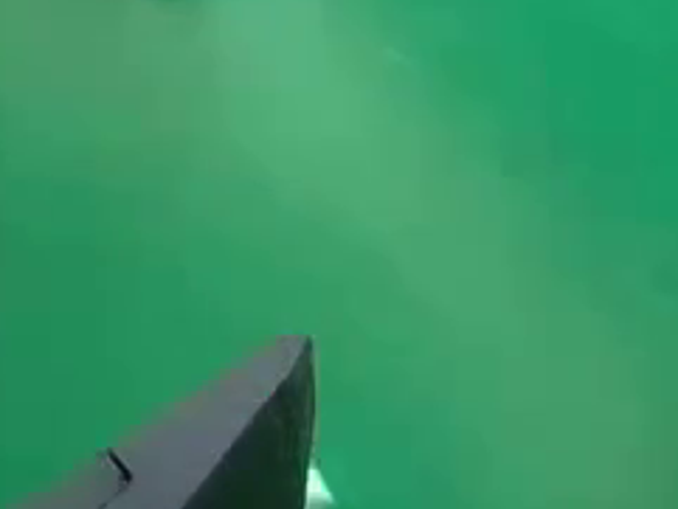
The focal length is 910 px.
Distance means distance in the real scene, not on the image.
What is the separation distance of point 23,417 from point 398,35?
7.19 inches

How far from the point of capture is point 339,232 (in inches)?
11.26

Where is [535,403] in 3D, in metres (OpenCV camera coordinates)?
(0.053, 0.040, 0.241)

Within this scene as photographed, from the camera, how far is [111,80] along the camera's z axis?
14.02 inches

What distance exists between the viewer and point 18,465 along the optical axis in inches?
12.65

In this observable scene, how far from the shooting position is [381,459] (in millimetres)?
258

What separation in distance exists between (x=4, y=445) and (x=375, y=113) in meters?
0.171

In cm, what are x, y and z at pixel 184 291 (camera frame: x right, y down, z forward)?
(-5.0, 1.2, 30.9)

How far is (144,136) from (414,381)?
0.475 ft

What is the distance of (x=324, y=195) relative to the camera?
29.3cm

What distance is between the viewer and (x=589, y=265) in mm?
244

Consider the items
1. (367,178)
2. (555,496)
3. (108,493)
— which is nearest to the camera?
(108,493)

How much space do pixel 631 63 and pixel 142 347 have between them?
0.181 meters

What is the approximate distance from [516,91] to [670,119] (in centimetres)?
4.8

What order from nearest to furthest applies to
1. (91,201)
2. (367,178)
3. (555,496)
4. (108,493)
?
1. (108,493)
2. (555,496)
3. (367,178)
4. (91,201)

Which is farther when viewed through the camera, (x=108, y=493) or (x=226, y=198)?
(x=226, y=198)

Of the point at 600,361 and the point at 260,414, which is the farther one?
the point at 600,361

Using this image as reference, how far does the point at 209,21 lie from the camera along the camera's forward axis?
13.41 inches

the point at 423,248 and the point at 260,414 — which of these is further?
the point at 423,248

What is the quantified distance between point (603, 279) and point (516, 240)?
0.093 feet

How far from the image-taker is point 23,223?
0.355 meters

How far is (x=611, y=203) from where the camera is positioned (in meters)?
0.246

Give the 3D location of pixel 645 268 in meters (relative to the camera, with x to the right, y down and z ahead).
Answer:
(0.083, 0.004, 0.236)
